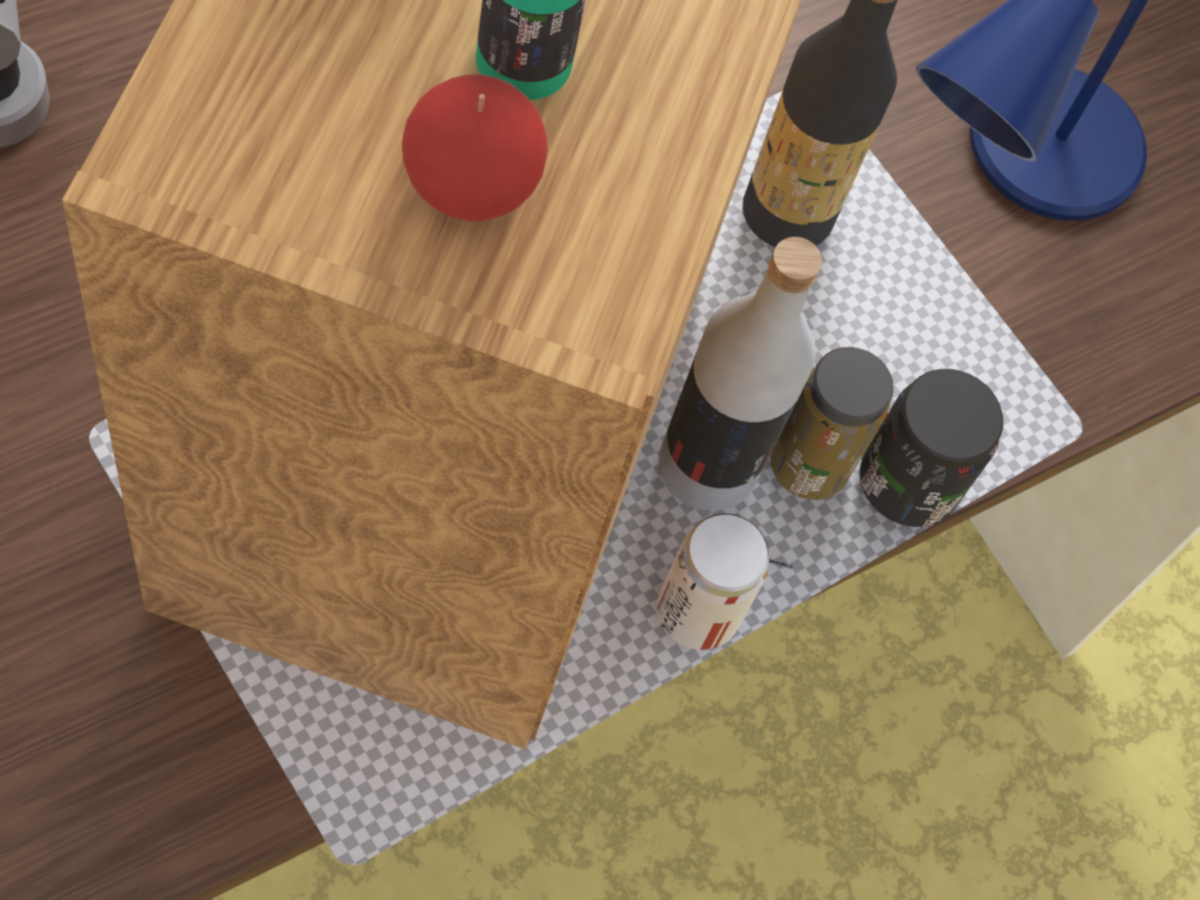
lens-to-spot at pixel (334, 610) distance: 1.27 meters
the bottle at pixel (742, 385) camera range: 1.31 meters
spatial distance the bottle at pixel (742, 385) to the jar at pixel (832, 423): 0.11 meters
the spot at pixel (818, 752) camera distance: 2.41 meters
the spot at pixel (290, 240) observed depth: 0.92 meters
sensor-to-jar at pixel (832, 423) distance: 1.39 meters
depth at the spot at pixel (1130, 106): 1.69 meters
